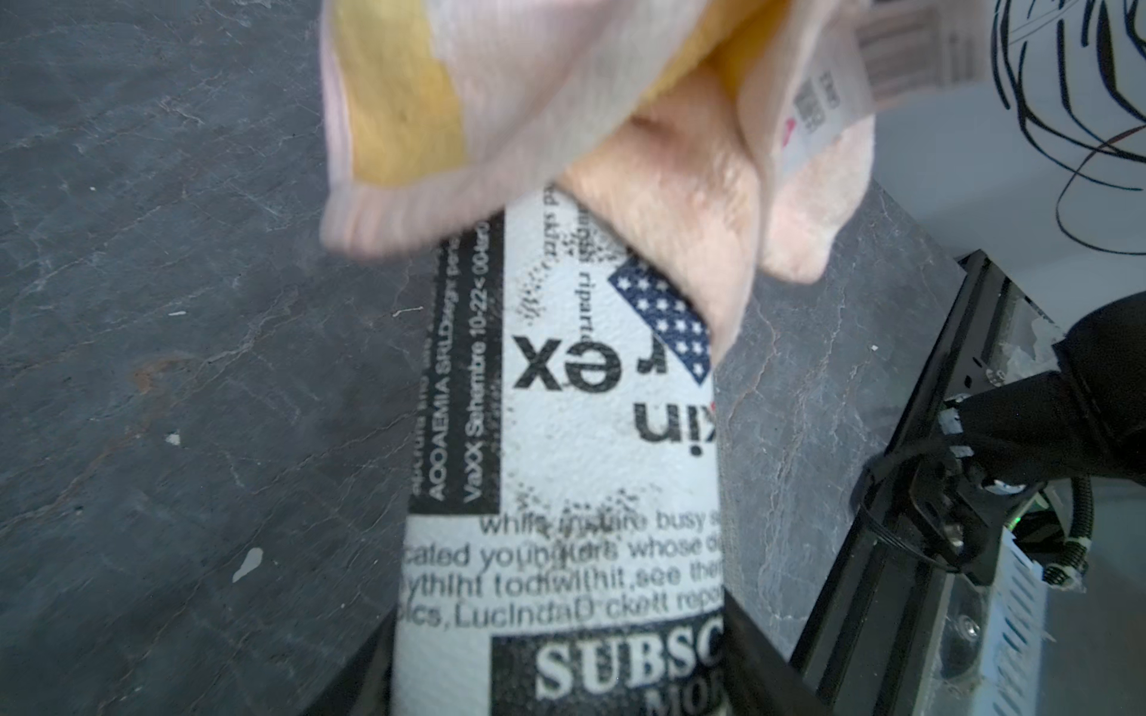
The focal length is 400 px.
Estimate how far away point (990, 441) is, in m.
0.279
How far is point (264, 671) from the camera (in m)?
0.136
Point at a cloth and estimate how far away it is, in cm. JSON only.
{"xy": [630, 100], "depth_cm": 6.9}
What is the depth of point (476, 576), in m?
0.065
